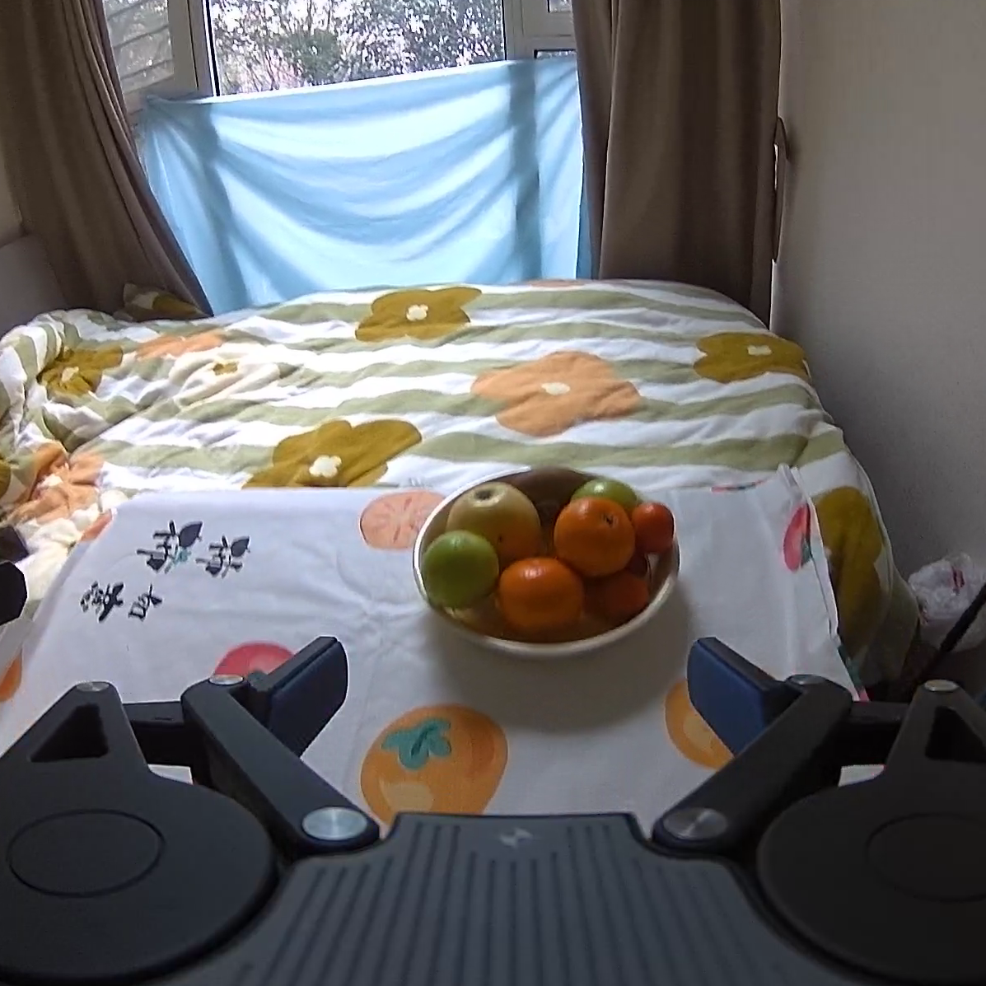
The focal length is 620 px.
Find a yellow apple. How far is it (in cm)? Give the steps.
Pixel: (497, 514)
Edges: (461, 497), (541, 544)
Span in the image = √((541 - 461)² + (544 - 497)²) = 93 px
Physical span ≈ 7.0 cm
Depth = focal length · physical span / span in the image = 620 · 7.0 / 93 = 46.7 cm
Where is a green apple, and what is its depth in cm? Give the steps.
Pixel: (460, 565)
Edges: (452, 531), (465, 609)
Span in the image = √((465 - 452)² + (609 - 531)²) = 79 px
Physical span ≈ 5.3 cm
Depth = focal length · physical span / span in the image = 620 · 5.3 / 79 = 41.6 cm
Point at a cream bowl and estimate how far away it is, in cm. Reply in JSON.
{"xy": [547, 642], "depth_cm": 41.0}
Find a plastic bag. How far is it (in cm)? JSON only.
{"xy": [950, 588], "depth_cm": 74.8}
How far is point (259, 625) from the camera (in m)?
0.455
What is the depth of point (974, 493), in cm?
75.0
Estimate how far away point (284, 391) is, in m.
1.145
